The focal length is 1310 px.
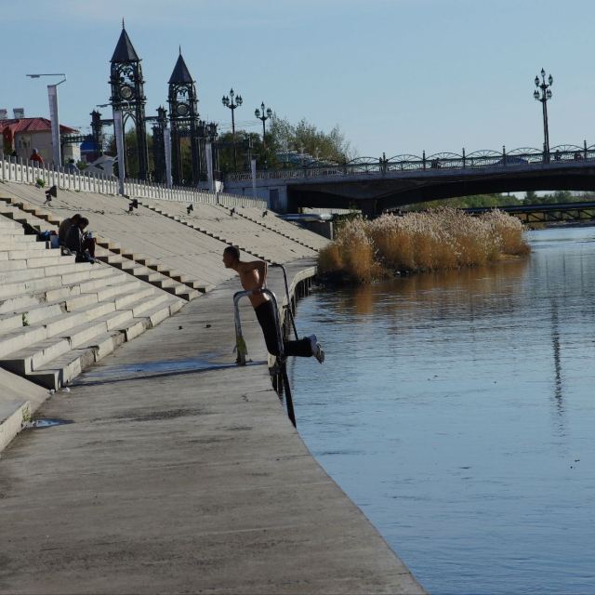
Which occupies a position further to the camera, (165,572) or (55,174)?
(55,174)

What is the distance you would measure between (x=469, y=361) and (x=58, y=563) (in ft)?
50.6

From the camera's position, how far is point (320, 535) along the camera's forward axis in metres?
7.10

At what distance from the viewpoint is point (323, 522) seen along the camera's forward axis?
737cm

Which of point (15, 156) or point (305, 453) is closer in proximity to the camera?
point (305, 453)

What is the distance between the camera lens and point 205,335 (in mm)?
19625

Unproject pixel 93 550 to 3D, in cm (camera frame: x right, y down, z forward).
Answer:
(-109, 135, 698)

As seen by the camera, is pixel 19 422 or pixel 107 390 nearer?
pixel 19 422

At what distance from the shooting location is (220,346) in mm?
17656

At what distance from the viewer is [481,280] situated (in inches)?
1813

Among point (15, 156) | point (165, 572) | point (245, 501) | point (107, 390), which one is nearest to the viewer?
point (165, 572)

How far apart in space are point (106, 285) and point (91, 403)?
12.1 metres

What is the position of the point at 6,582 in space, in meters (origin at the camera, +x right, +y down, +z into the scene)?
(-1.44, 1.41, 6.45)

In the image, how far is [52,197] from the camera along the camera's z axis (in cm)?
4044

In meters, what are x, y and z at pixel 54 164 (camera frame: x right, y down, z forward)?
(-9.24, -5.07, 49.75)

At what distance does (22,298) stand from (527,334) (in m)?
11.7

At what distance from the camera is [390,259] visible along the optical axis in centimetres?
5169

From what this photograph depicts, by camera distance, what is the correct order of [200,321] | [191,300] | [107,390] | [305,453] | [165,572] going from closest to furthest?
[165,572], [305,453], [107,390], [200,321], [191,300]

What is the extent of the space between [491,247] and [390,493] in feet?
159

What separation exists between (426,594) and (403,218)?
49.1 m

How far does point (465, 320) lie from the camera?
1180 inches

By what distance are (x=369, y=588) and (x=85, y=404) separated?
7.03m

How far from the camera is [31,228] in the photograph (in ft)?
96.8
